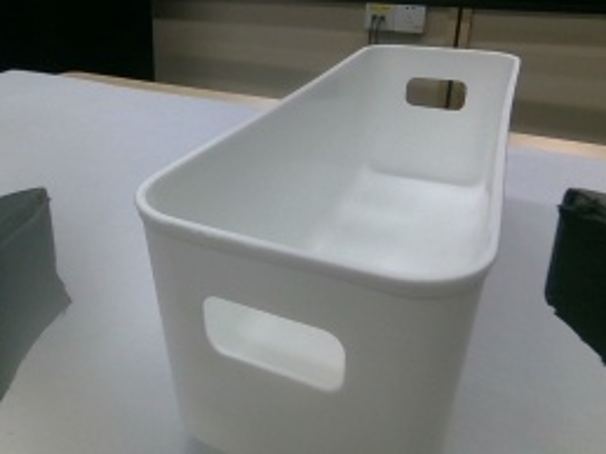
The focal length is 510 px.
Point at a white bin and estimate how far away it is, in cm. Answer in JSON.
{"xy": [320, 222], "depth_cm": 31.1}
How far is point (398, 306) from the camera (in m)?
0.114
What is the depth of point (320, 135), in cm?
28.6
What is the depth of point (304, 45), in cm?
165.2
